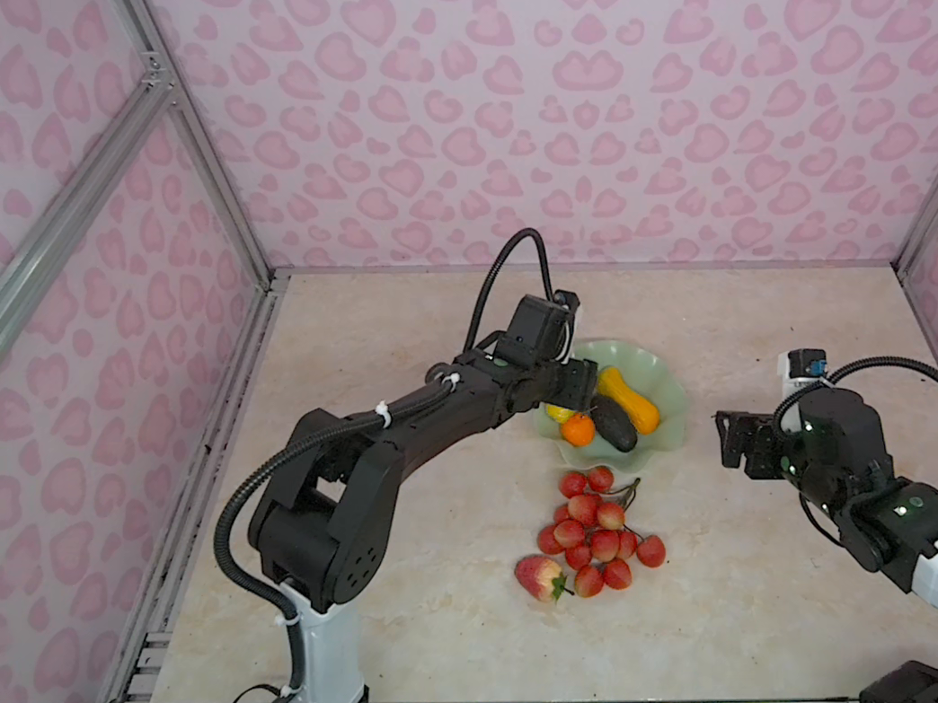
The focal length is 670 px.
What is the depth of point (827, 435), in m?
0.609
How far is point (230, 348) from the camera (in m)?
1.178
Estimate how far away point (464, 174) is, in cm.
111.7
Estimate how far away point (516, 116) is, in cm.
104.2
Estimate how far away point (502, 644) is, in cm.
82.8
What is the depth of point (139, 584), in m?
0.916
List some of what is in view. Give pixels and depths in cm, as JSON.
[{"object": "red fake strawberry", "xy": [544, 577], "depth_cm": 83.4}, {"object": "red fake grape bunch", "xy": [589, 531], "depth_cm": 86.7}, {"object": "diagonal aluminium frame bar", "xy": [60, 213], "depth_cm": 74.7}]
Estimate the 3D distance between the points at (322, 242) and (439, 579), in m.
0.650
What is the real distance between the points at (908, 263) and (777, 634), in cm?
74.8
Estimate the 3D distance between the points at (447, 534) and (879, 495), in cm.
55.6
